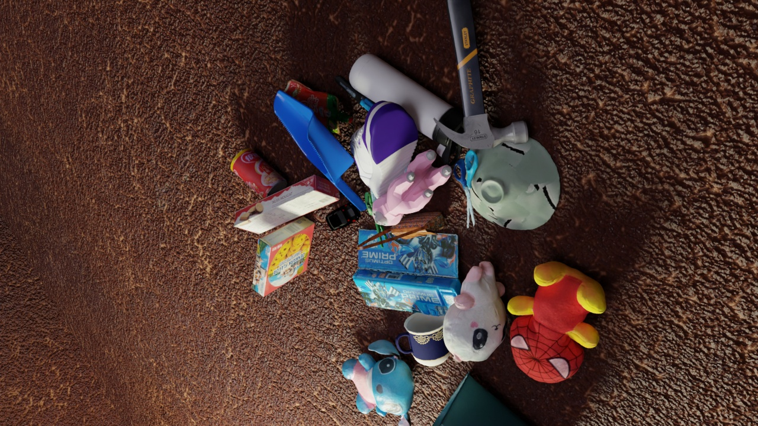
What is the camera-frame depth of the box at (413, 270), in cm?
107.8
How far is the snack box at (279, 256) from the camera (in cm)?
121.6
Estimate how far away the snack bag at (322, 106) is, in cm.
107.9
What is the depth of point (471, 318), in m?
0.91
